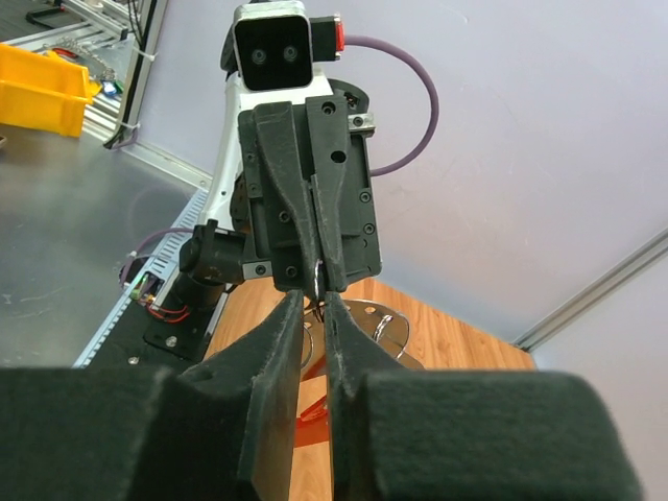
Query: Is the camera closer to the spot at pixel (555, 129) than to the spot at pixel (93, 330)? Write 1 for yes and 0 for no.
Result: 0
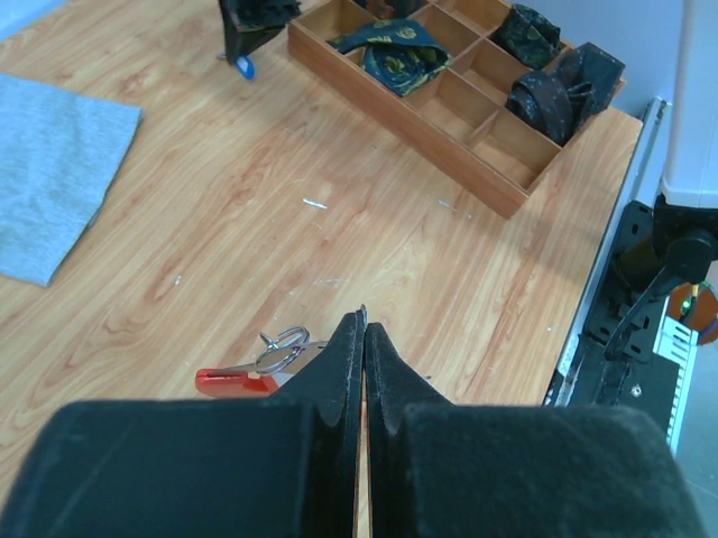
Query: Is the camera closer to the spot at pixel (665, 461) than to the spot at pixel (662, 25)? Write 1 for yes and 0 for no.
Result: 1
